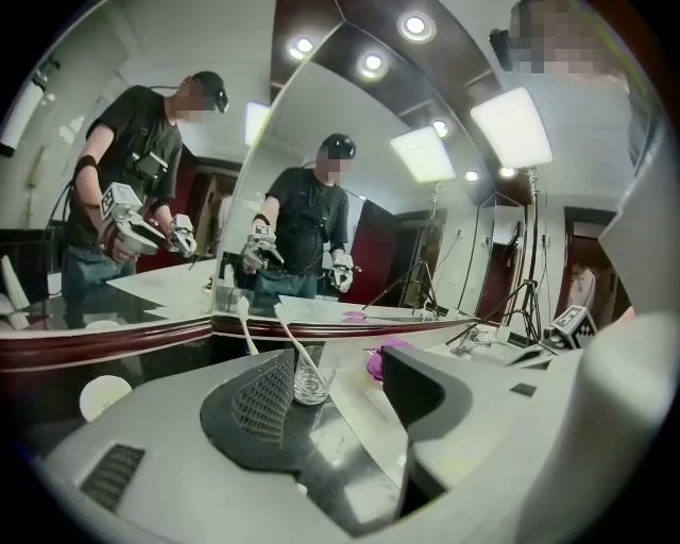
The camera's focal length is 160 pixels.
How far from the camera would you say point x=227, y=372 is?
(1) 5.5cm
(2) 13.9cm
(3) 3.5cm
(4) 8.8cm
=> 1
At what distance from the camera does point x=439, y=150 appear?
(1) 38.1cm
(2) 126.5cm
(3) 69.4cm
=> 3
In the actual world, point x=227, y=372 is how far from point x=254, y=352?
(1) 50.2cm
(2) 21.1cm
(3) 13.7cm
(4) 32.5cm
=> 2
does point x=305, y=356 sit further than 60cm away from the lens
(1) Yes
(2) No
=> 2
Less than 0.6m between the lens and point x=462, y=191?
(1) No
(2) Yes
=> 1
